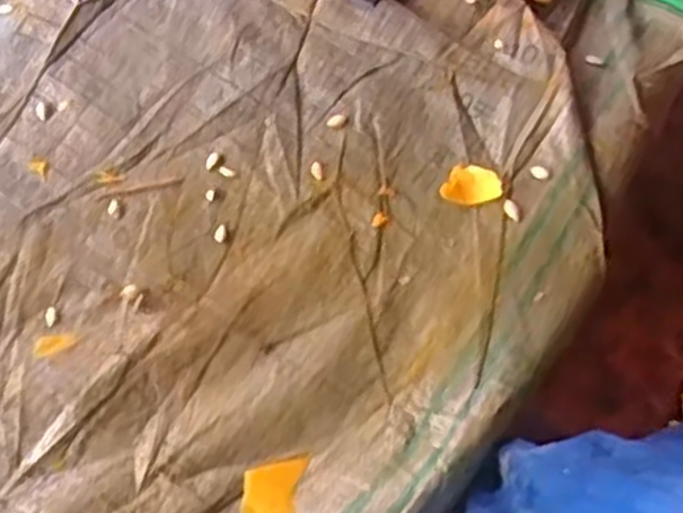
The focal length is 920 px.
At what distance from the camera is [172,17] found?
22.35 inches

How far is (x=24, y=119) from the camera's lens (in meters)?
0.54

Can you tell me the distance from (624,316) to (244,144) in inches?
14.05

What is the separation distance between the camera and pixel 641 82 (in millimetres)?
564

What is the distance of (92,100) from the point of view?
1.779 ft

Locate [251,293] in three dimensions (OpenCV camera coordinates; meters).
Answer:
(-0.049, 0.019, 0.502)

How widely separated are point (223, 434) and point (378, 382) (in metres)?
0.09

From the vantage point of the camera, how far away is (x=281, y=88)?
21.83 inches

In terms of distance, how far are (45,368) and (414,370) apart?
7.61 inches

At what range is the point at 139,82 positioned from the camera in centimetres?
54.7

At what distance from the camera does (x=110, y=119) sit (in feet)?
1.77

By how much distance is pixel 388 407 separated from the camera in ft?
1.62

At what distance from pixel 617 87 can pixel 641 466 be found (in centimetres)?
27.1

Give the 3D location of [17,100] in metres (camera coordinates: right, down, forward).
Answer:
(-0.195, -0.094, 0.539)

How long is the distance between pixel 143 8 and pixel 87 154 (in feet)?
0.36

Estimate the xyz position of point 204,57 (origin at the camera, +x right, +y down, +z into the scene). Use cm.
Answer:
(-8.5, -12.3, 55.9)

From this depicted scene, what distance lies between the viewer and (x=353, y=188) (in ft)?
1.76
